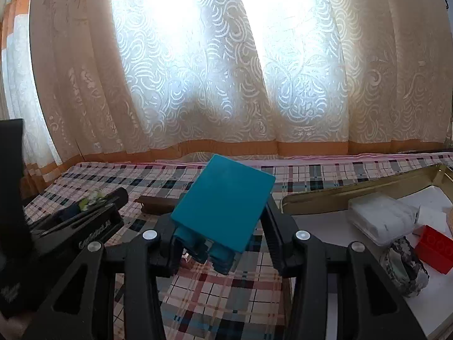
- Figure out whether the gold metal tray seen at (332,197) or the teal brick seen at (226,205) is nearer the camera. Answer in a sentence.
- Comparing the teal brick seen at (226,205) with the gold metal tray seen at (332,197), the nearer to the camera is the teal brick.
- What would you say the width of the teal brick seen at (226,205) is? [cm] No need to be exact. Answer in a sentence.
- The estimated width of the teal brick seen at (226,205) is 3 centimeters.
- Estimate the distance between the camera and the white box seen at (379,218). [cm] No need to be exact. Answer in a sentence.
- The distance from the camera to the white box seen at (379,218) is 13 centimeters.
